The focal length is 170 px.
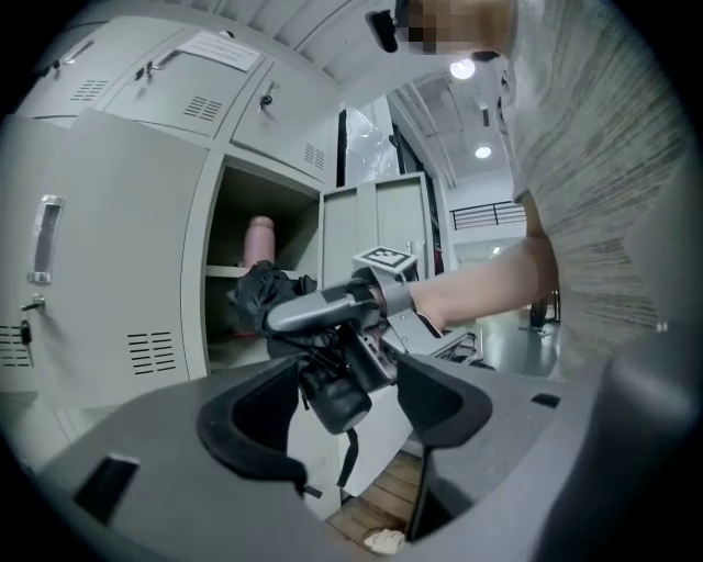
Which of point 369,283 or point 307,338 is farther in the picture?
point 369,283

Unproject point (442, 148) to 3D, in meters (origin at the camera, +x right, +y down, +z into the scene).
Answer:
(2.641, -3.804, 3.720)

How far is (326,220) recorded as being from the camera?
0.408 meters

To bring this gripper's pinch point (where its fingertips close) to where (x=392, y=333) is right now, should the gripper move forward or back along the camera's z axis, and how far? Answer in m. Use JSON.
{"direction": "forward", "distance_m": 0.030}

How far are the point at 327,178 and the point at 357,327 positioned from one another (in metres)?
0.421

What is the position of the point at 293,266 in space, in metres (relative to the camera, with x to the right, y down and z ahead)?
(-0.207, -0.046, 0.575)

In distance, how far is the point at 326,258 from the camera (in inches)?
15.80

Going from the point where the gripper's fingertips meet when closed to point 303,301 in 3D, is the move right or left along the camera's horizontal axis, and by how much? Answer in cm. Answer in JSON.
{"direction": "left", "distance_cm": 5.0}

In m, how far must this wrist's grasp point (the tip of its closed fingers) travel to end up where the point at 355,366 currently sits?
0.069

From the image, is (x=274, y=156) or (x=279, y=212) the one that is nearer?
(x=274, y=156)

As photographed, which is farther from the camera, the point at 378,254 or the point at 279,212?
the point at 279,212

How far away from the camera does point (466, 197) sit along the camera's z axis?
15.192 feet

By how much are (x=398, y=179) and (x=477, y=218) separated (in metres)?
5.988

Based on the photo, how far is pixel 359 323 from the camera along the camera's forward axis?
0.548ft

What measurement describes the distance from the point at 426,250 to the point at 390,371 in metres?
0.235

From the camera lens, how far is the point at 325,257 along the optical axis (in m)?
0.402

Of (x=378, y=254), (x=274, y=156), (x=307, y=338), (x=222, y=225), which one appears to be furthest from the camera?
(x=222, y=225)

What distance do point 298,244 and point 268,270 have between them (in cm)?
36.9

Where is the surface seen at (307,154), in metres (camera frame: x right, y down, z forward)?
(-0.115, -0.324, 0.361)

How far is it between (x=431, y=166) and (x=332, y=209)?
571.1 centimetres

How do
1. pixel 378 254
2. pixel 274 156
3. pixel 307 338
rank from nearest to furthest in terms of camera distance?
pixel 307 338
pixel 378 254
pixel 274 156

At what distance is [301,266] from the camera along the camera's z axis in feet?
1.766

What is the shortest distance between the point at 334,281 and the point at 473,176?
6.789 metres

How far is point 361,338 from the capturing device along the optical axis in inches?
6.87

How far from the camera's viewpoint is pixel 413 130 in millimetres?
3066

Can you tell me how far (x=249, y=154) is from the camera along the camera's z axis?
0.258 m

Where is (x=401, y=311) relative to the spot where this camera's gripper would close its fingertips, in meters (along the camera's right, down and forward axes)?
(0.040, -0.023, 0.042)
